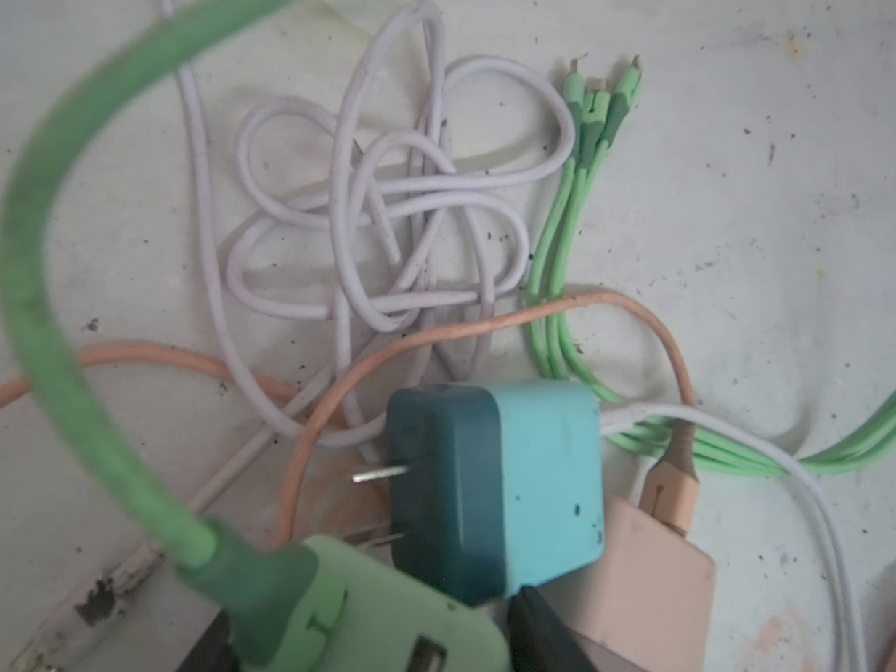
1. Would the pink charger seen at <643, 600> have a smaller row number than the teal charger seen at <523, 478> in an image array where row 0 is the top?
No.
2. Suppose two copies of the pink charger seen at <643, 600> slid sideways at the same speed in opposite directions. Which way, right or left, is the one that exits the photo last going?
Left.
